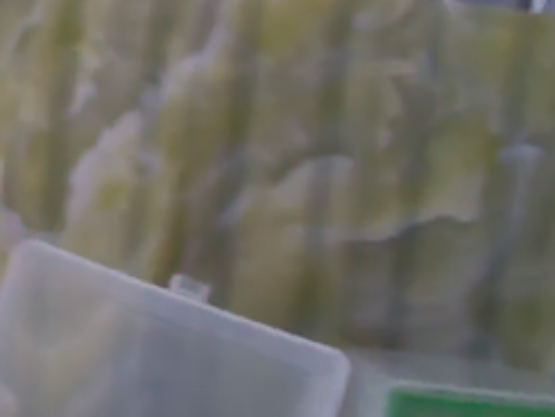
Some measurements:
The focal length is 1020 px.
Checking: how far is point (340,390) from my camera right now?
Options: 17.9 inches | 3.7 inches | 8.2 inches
17.9 inches
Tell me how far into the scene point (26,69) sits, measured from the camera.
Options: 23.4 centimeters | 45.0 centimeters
45.0 centimeters
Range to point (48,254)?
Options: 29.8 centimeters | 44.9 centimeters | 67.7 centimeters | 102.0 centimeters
44.9 centimeters
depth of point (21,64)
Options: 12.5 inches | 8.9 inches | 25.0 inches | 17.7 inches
17.7 inches
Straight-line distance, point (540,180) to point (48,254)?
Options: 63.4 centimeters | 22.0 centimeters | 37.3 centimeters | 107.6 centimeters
22.0 centimeters
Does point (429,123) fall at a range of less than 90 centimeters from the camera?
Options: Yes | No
Yes
